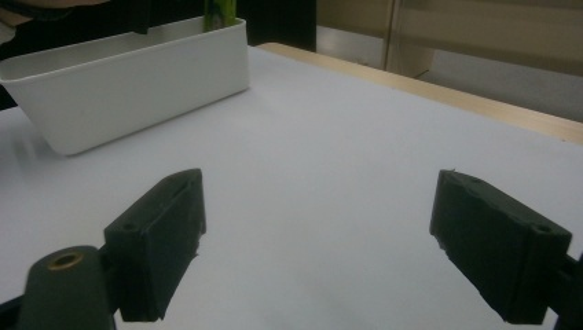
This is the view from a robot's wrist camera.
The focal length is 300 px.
The white desk at (323, 186) or the white bin at (138, 83): which one is nearer the camera?
the white desk
Depth reading at the green phone case at (220, 14)?
42.5 cm
Work out how far the wooden edge strip at (425, 88) is from the camera's viewpoint.
46.7 cm
i need the depth for pixel (121, 95)
34.2 cm
Depth to pixel (347, 98), please.
42.0 cm
Range to pixel (347, 215)?
25.2 cm
Which is the more distant of pixel (239, 62) and pixel (440, 274)?
pixel (239, 62)
